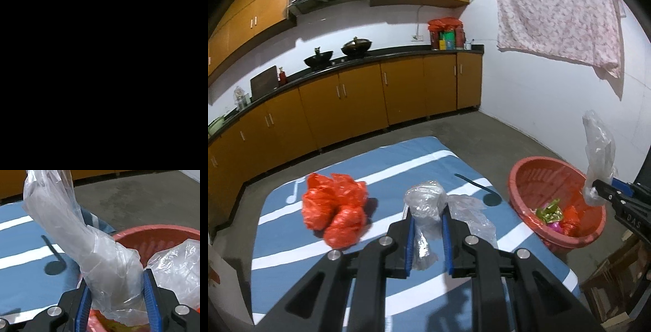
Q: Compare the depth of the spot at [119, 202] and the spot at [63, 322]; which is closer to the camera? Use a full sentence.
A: The nearer to the camera, of the spot at [119, 202] and the spot at [63, 322], is the spot at [63, 322].
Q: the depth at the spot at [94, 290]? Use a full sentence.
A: From the viewpoint of this photo, the spot at [94, 290] is 0.097 metres away.
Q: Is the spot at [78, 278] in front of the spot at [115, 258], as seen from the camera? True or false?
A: False
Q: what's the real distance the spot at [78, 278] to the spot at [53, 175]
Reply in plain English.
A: Straight-line distance, the spot at [78, 278] to the spot at [53, 175]: 0.210 metres.
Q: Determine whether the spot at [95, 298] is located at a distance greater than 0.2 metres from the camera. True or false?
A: False
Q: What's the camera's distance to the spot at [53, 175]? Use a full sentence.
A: The distance from the camera to the spot at [53, 175] is 0.082 metres.
